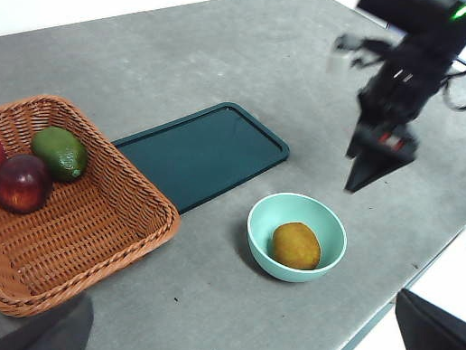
Facing the lens head-on, would the green fruit near (61,151) be off to your left or right?
(a) right
(b) left
-> a
If this photo were rotated 90 degrees counterclockwise, would the green fruit near (61,151) end up nearer the bottom or top?
(a) bottom
(b) top
-> a
